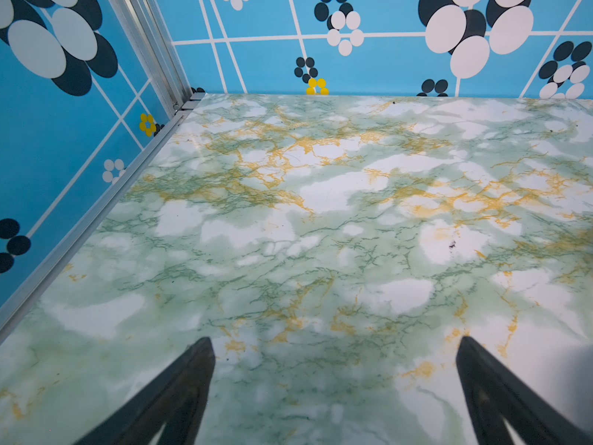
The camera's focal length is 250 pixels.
is the camera less than 17 centimeters away from pixel (x=458, y=205)
no

is the camera less than 90 centimeters away from pixel (x=375, y=69)
yes

is the camera less than 60 centimeters away from pixel (x=134, y=27)
yes

is the camera less than 29 centimeters away from pixel (x=241, y=319)
yes

